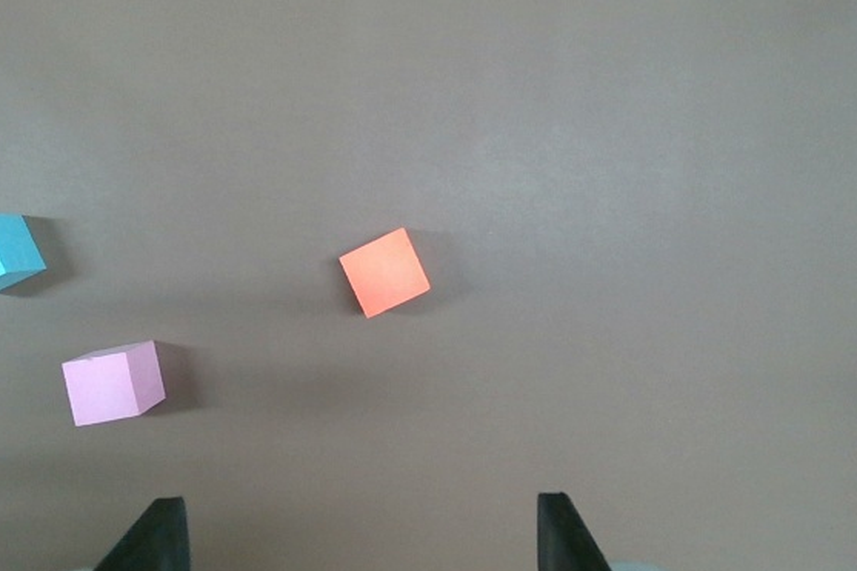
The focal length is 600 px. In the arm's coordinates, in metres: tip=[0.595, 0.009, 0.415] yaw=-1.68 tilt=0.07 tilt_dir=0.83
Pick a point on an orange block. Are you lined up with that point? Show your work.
Orange block: pixel (385, 271)
Where the gripper would land: (412, 314)
Gap right in the picture: about -0.021 m
Gap up in the picture: about 0.045 m
Picture right, in the arm's axes = (cos(yaw), sin(yaw)) = (cos(-1.68), sin(-1.68)) = (-0.109, -0.994)
Picture up, in the arm's axes = (-sin(yaw), cos(yaw)) = (0.994, -0.109)
Move = gap right * picture right + gap up * picture up = -0.021 * (-0.109, -0.994) + 0.045 * (0.994, -0.109) = (0.047, 0.016) m
New position = tip + move = (0.595, 0.009) + (0.047, 0.016) = (0.642, 0.025) m
Length of the move = sqrt(0.047^2 + 0.016^2) = 0.050 m
Lined up (within 0.02 m)? 0.050 >= 0.02, so no
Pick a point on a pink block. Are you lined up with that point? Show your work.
Pink block: pixel (114, 384)
Where the gripper would land: (412, 314)
Gap right in the picture: about -0.265 m
Gap up in the picture: about -0.054 m
Picture right, in the arm's axes = (cos(yaw), sin(yaw)) = (cos(-1.68), sin(-1.68)) = (-0.109, -0.994)
Picture up, in the arm's axes = (-sin(yaw), cos(yaw)) = (0.994, -0.109)
Move = gap right * picture right + gap up * picture up = -0.265 * (-0.109, -0.994) + (-0.054) * (0.994, -0.109) = (-0.025, 0.269) m
New position = tip + move = (0.595, 0.009) + (-0.025, 0.269) = (0.570, 0.278) m
Length of the move = sqrt((-0.025)^2 + 0.269^2) = 0.270 m
Lined up (within 0.02 m)? 0.270 >= 0.02, so no
